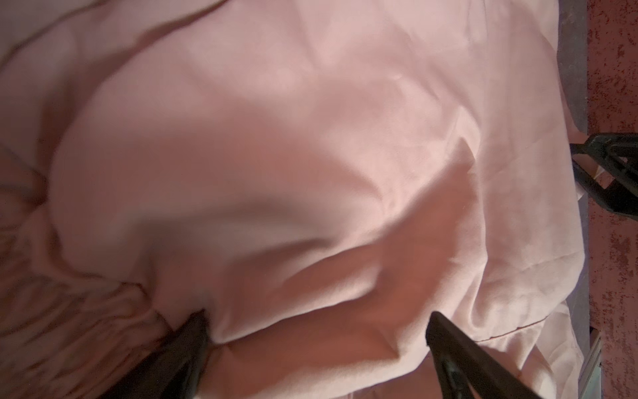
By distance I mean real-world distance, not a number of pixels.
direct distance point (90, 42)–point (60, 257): 71 mm
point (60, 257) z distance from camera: 78 mm
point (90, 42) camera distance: 78 mm
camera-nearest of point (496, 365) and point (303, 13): point (496, 365)
